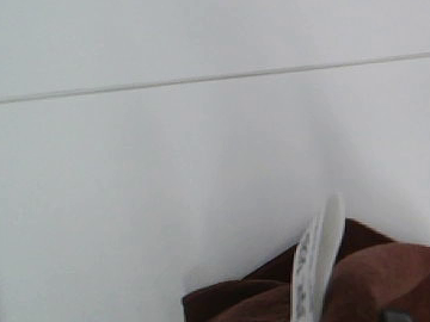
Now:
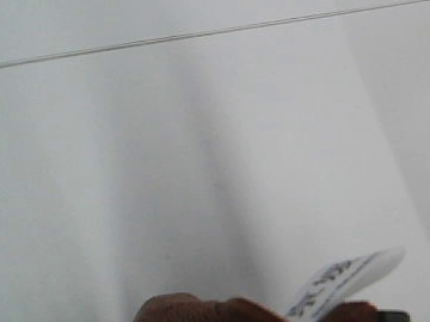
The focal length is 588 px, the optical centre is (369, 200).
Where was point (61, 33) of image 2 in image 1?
[200, 62]
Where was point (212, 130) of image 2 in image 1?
[334, 163]
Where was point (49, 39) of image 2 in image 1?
[188, 67]
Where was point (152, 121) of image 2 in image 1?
[276, 150]
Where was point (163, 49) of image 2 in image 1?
[293, 80]
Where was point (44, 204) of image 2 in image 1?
[167, 226]
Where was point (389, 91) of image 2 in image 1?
out of view
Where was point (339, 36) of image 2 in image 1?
out of view
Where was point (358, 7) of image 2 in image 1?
out of view
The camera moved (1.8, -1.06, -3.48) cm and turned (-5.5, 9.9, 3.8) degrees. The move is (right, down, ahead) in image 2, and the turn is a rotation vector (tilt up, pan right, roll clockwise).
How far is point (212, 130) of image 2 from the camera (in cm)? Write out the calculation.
Same point in image 1: (334, 163)
Lens distortion: small
With the camera's turn undone = (334, 163) rotated by (5.5, -9.9, -3.8) degrees = (225, 110)
Parallax in y = 110 - 130 = -20 px
Pixels from centre = 110 - 200 = -90 px
Depth = (focal length × move down - pixels from centre × move ahead) / parallax = (588 × (-1.06) - (-90) × (-3.48)) / (-20) = (-623.28 - 313.2) / (-20) = -936.48 / (-20) = 46.8 cm
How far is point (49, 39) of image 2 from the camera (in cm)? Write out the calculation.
Same point in image 1: (188, 67)
Lens distortion: too large to triangulate
Depth by eye ≈ 44.1 cm
